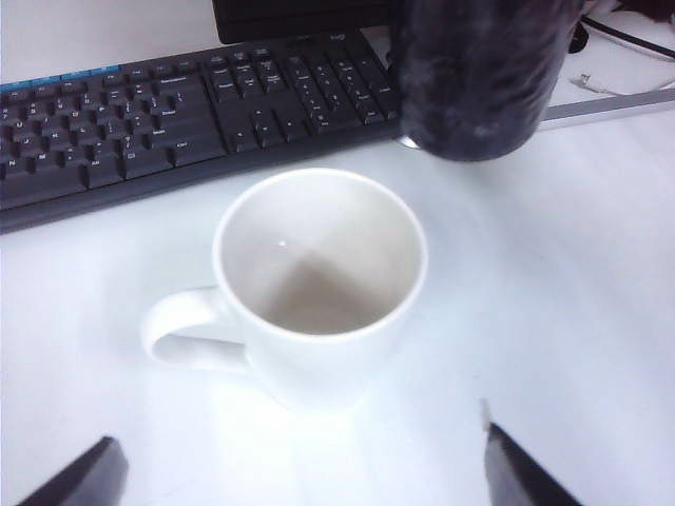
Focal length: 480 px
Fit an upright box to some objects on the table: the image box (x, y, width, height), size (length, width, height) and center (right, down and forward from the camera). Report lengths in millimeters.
- white mug: [141, 169, 286, 241]; [114, 80, 122]; [-25, 31, 239] mm

